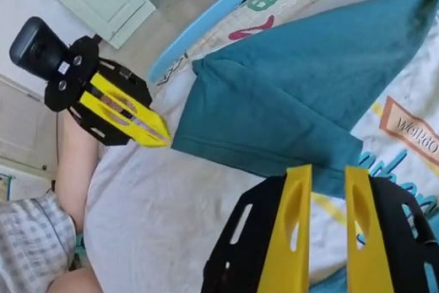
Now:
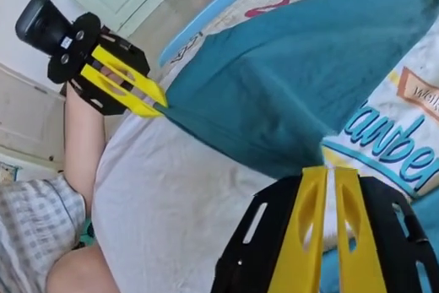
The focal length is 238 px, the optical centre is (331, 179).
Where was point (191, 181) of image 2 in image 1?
[177, 212]
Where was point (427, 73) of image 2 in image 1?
[411, 103]
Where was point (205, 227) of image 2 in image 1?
[192, 258]
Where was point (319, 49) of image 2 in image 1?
[302, 78]
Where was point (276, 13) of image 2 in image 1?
[260, 36]
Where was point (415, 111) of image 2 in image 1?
[398, 146]
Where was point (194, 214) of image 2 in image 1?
[181, 245]
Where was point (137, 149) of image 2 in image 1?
[124, 176]
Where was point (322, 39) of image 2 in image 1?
[304, 67]
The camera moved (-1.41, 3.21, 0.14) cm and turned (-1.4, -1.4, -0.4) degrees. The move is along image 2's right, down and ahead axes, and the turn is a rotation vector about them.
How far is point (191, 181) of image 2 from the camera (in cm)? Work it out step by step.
In image 1: (177, 212)
Lens distortion: too large to triangulate
Depth by eye ≈ 27.2 cm
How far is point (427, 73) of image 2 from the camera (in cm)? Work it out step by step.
In image 1: (411, 103)
Lens distortion: too large to triangulate
Depth by eye ≈ 25.3 cm
